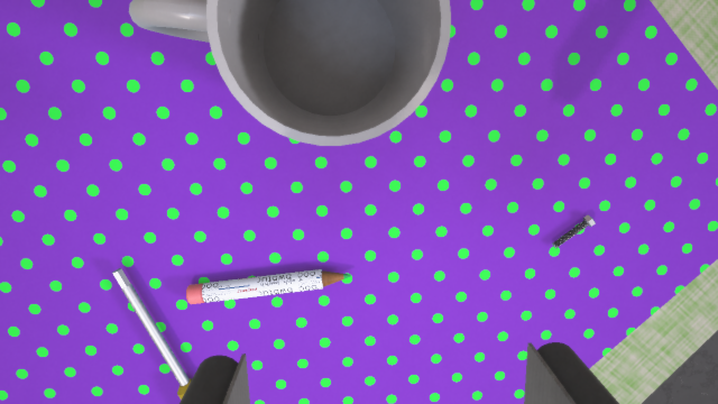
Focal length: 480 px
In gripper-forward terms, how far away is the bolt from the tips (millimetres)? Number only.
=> 127
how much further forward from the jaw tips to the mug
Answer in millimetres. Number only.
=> 122
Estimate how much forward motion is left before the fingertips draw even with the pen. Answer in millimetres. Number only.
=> 116
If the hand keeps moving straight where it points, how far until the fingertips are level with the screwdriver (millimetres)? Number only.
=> 115
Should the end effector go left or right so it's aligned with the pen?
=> left
